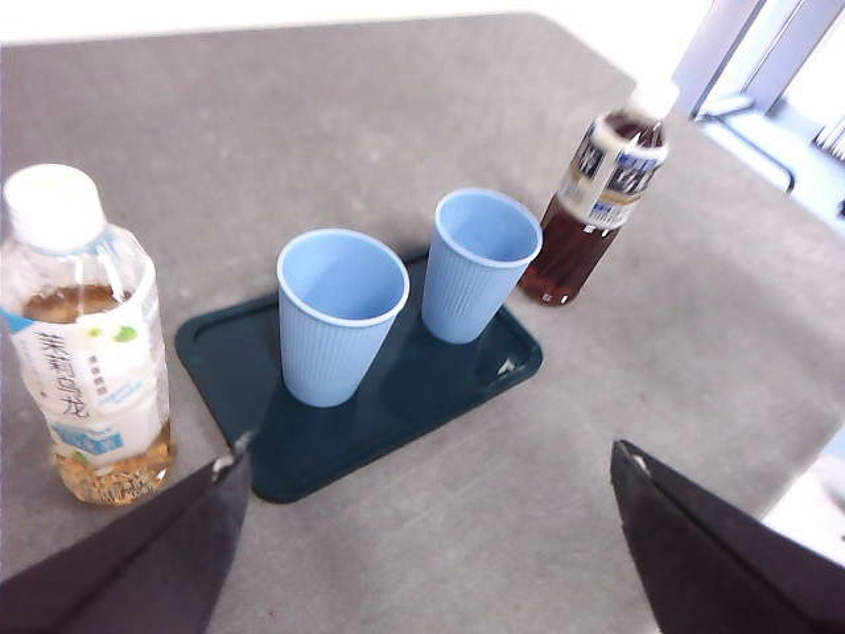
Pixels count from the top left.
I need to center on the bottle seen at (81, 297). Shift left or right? left
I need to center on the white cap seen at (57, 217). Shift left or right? left
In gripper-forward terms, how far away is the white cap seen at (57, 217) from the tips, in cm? approximately 11.3 centimeters
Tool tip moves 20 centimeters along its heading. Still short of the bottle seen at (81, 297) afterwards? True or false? false
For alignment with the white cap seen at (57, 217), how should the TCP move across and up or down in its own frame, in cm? left by 13.7 centimeters; up by 2.9 centimeters
